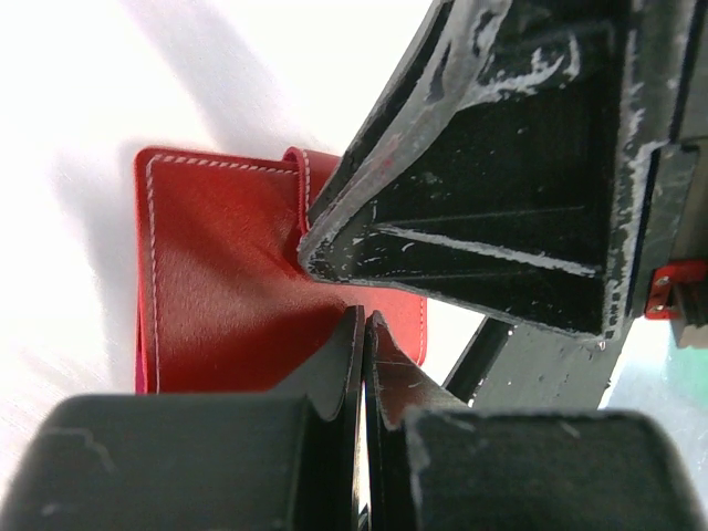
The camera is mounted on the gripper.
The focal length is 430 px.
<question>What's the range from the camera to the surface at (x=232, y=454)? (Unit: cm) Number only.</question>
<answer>3.1</answer>
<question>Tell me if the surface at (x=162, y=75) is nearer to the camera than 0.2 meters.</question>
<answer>Yes.</answer>
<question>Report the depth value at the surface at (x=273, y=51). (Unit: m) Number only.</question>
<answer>0.142</answer>
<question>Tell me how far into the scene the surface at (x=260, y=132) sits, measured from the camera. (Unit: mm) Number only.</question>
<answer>141</answer>
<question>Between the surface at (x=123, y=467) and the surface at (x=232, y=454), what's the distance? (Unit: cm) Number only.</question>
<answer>0.8</answer>
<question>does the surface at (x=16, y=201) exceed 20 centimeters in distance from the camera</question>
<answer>No.</answer>
